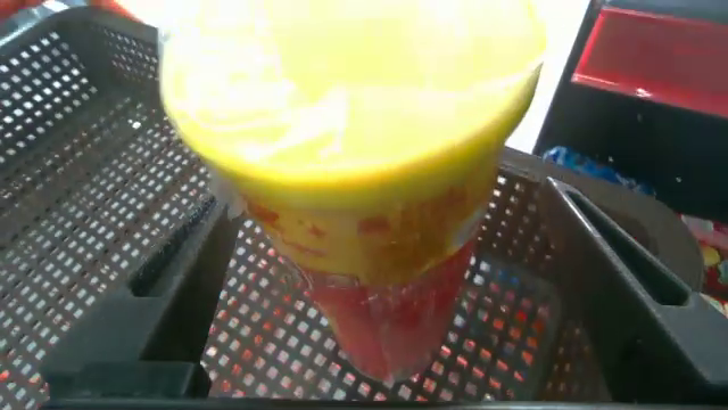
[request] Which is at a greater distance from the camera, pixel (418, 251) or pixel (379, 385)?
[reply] Pixel (379, 385) is more distant.
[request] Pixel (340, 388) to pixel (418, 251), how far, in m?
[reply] Close to 0.179 m.
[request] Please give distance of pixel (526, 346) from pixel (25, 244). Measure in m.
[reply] Looks like 0.384 m.
